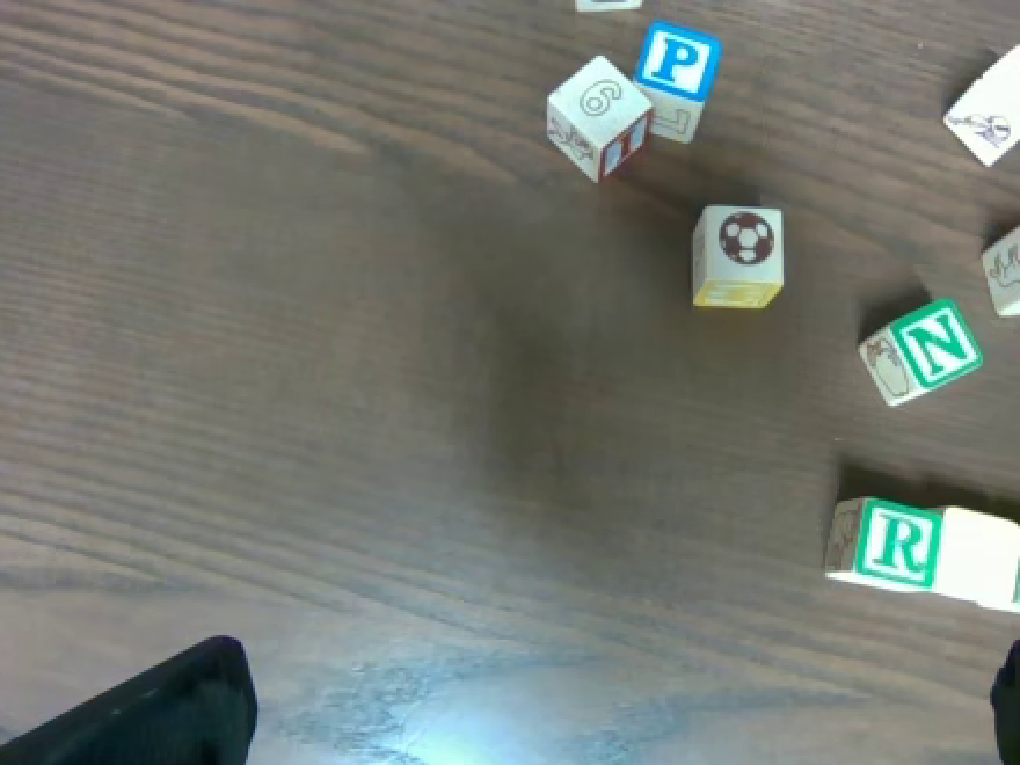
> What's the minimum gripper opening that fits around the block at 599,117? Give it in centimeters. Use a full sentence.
The span of the block at 599,117 from edge to edge is 3.7 cm.
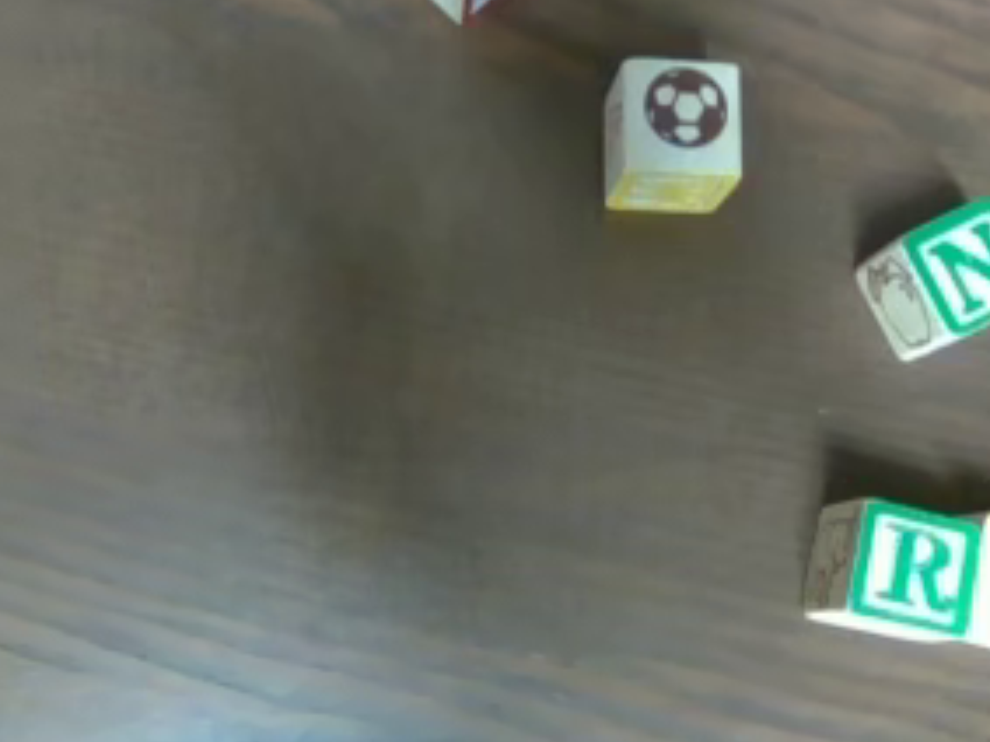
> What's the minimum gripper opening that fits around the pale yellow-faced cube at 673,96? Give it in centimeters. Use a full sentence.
The span of the pale yellow-faced cube at 673,96 from edge to edge is 3.3 cm.
